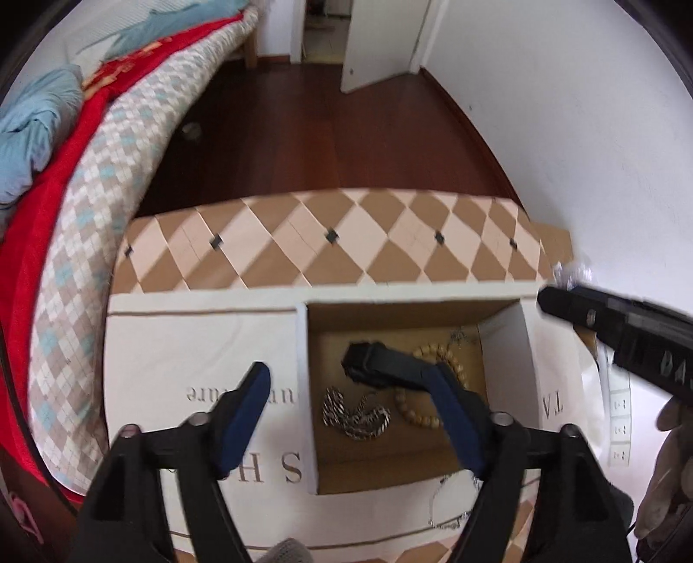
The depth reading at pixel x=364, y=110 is 1101 mm.
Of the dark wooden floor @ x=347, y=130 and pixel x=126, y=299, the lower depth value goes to pixel x=126, y=299.
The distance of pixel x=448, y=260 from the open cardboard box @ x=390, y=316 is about 121 mm.
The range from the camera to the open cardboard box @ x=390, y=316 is 200 mm.
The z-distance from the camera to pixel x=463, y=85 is 1053 mm.
